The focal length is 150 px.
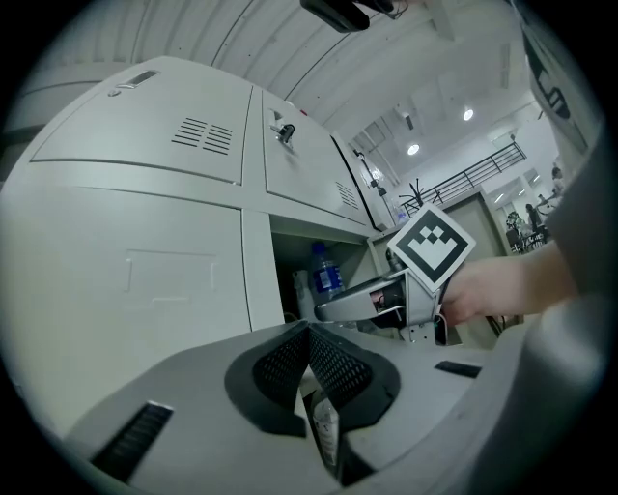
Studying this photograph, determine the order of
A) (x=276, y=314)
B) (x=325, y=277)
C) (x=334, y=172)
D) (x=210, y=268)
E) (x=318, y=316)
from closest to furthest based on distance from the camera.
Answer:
1. (x=210, y=268)
2. (x=276, y=314)
3. (x=318, y=316)
4. (x=325, y=277)
5. (x=334, y=172)

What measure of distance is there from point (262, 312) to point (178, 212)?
105 millimetres

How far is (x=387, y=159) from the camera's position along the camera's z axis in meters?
4.285

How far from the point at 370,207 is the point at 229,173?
345 millimetres

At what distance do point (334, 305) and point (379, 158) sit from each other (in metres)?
5.649

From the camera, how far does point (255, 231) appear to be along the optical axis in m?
0.133

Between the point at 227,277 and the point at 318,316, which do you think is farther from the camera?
the point at 318,316

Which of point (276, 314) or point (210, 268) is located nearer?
point (210, 268)

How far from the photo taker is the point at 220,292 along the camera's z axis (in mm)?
94

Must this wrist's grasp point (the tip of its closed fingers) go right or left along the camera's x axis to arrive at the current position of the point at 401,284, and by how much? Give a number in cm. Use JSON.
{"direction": "right", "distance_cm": 8.4}

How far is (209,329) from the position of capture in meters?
0.079

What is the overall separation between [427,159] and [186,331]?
21.119 feet

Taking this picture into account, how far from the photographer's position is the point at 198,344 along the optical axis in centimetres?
7.0

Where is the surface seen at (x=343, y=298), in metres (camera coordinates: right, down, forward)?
(0.038, 0.057, 0.156)

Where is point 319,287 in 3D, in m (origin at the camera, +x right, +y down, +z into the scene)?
(0.021, 0.086, 0.309)

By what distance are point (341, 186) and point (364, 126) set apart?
4.650 ft

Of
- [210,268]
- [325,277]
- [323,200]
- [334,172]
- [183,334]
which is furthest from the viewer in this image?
[334,172]

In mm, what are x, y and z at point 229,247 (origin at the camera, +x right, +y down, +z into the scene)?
(-66, -1, 111)

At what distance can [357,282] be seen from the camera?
34.7cm

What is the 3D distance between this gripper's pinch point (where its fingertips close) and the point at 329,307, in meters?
0.060

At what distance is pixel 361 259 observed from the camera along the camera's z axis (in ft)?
1.131

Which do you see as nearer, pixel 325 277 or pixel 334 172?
pixel 325 277

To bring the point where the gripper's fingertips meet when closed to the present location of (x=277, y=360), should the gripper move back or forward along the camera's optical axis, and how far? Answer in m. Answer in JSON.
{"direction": "back", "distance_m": 0.047}

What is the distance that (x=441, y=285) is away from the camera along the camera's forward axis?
10.3cm

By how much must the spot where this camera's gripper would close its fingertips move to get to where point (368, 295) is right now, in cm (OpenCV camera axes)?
(5.3, -0.4, 3.2)

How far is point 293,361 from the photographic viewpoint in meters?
0.075

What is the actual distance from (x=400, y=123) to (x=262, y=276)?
5.396 meters
